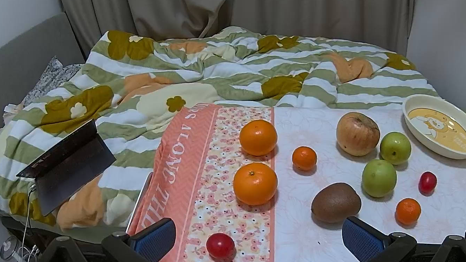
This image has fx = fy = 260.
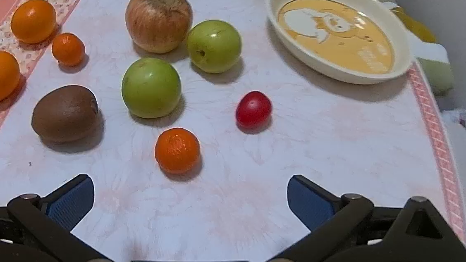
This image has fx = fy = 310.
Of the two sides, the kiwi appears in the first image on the right.
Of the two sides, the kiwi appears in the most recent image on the left.
